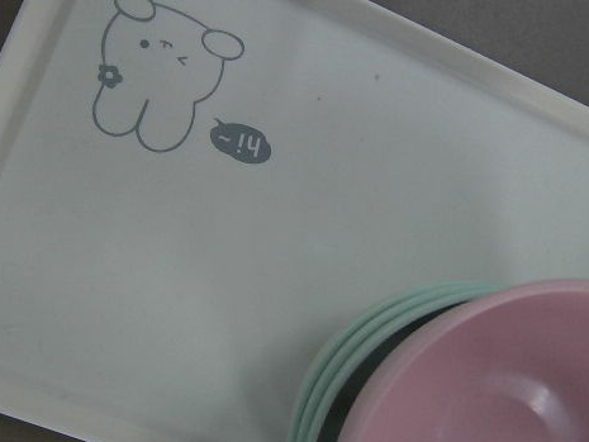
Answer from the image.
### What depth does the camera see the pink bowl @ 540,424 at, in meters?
0.222 meters

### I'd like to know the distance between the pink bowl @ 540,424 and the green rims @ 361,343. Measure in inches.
2.9 inches

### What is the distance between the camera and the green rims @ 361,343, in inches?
8.7 inches

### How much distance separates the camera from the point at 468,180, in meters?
0.284 meters

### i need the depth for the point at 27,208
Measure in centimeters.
24.7 centimeters

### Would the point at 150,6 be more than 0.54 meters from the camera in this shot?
no

